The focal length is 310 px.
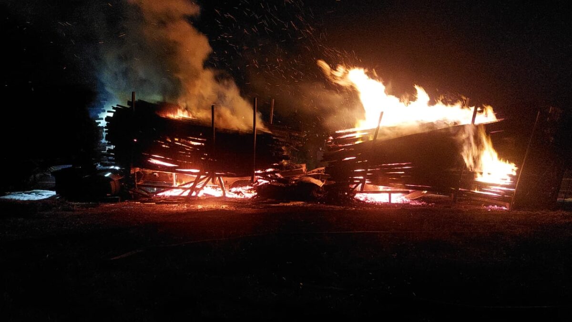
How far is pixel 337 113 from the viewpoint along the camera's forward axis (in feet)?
68.6

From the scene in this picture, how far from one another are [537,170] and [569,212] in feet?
4.92

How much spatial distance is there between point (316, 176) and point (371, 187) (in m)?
2.39

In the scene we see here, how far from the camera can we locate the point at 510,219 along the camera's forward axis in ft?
26.9

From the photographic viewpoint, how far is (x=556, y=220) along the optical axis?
26.4ft

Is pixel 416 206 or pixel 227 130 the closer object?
pixel 416 206

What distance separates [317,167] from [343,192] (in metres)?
15.4

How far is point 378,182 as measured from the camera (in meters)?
12.3

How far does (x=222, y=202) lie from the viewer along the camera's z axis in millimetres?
11539

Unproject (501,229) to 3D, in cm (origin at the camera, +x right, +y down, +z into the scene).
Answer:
(484, 154, 691)

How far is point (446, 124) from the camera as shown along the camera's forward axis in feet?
37.7

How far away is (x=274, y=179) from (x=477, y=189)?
758 centimetres

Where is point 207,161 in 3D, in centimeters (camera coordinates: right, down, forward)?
(-331, 0, 1296)

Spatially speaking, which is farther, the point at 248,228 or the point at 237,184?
the point at 237,184

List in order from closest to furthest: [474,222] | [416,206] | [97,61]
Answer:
[474,222], [416,206], [97,61]

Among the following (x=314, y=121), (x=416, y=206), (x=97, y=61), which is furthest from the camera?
(x=314, y=121)

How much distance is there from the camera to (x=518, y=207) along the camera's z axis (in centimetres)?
998

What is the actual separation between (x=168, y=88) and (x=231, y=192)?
25.2 feet

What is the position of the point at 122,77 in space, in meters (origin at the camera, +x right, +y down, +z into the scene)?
(-9.63, -4.88, 18.08)

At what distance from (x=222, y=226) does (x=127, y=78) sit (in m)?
14.9

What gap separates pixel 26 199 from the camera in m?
12.6

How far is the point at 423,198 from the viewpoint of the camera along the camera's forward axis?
13070 mm

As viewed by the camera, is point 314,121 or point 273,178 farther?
point 314,121
